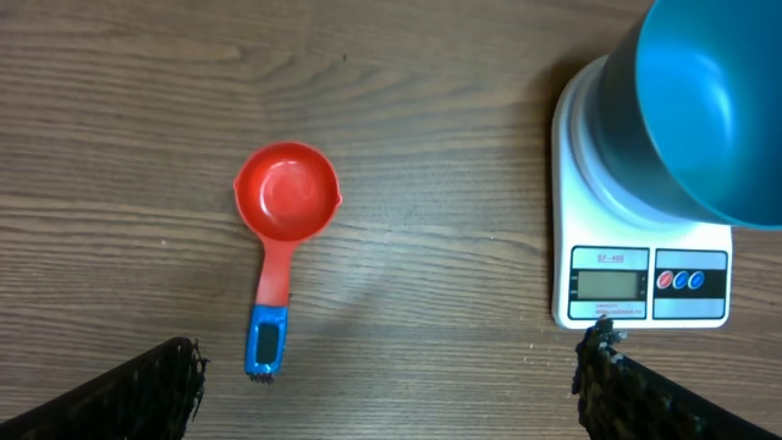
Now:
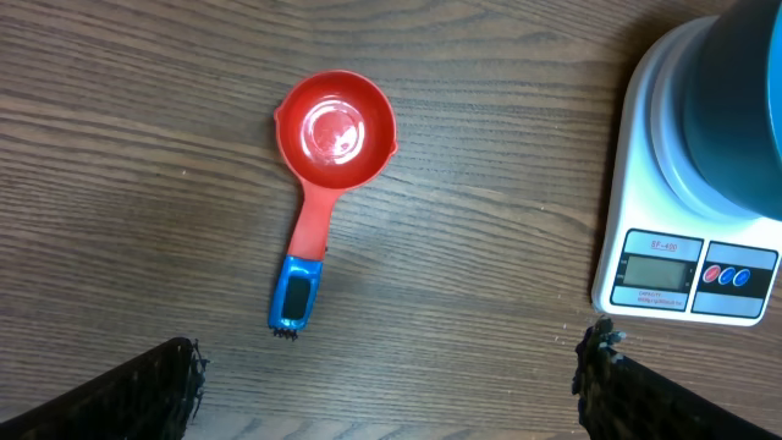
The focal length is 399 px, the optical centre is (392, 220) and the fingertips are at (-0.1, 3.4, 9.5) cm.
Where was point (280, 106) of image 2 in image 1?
[237, 177]
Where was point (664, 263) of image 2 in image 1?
[614, 274]
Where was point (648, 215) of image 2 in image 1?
[589, 232]
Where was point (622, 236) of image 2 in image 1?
[568, 254]
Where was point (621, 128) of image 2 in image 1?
[552, 158]
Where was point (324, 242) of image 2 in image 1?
[287, 289]
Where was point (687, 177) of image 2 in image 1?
[617, 194]
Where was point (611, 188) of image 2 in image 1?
[553, 211]
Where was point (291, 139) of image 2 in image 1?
[250, 203]
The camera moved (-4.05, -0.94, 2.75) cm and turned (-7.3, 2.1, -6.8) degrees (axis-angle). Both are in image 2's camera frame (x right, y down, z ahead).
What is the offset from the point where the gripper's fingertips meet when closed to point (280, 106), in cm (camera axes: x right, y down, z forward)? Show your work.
Same point in image 1: (237, 177)
Lens distortion: small
With the camera's turn undone = (237, 177) rotated by (7.3, -2.1, 6.8) degrees = (225, 104)
Shift in x = 225 - 280 = -55 px
Pixels from centre = 225 - 392 = -167 px
Depth = (focal length × move right - pixels from centre × move ahead) / shift = (399 × (-4.05) - (-167) × 2.75) / (-55) = (-1615.95 - (-459.25)) / (-55) = -1156.7 / (-55) = 21.0 cm
Right of the camera = (x - centre x) × depth / focal length = (280 - 392) × 21.0 / 399 = -5.9 cm
Down from the camera = (y - centre y) × depth / focal length = (106 - 220) × 21.0 / 399 = -6.0 cm
From the fingertips = (right, down, depth) - fingertips = (-5.9, -6.0, 21.0) - (-0.1, 3.4, 9.5) = (-5.8, -9.4, 11.5) cm
Would closing now pinch that exact spot? no
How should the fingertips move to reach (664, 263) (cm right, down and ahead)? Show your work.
Same point in image 1: (614, 274)
Lens distortion: small
With the camera's turn undone = (614, 274) rotated by (7.3, -2.1, 6.8) degrees = (588, 247)
Shift in x = 588 - 664 = -76 px
Pixels from centre = 588 - 392 = 196 px
Depth = (focal length × move right - pixels from centre × move ahead) / shift = (399 × (-4.05) - 196 × 2.75) / (-76) = (-1615.95 - 539) / (-76) = -2154.95 / (-76) = 28.4 cm
Right of the camera ≈ 19.6 cm
Down from the camera ≈ 3.1 cm
From the fingertips = (right, down, depth) - fingertips = (19.6, 3.1, 28.4) - (-0.1, 3.4, 9.5) = (19.7, -0.3, 18.9) cm
Would closing now pinch that exact spot? no
